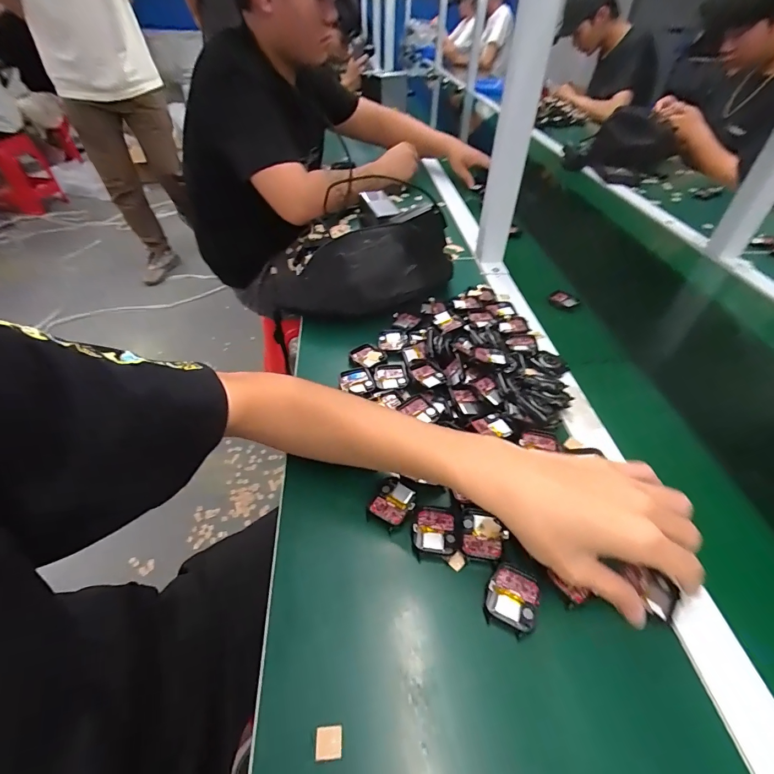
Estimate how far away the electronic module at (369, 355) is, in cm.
51.1
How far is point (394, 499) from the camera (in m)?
0.360
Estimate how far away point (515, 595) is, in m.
0.300
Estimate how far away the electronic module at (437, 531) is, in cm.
34.2
